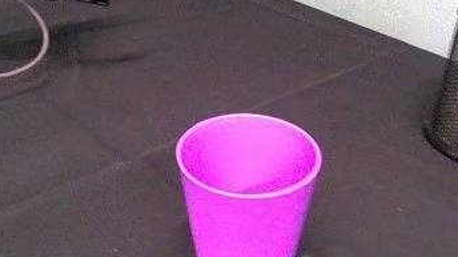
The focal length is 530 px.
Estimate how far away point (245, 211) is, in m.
0.208
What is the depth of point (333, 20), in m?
0.611
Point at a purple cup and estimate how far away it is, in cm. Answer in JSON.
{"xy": [250, 165], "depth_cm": 26.8}
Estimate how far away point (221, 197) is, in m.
0.207
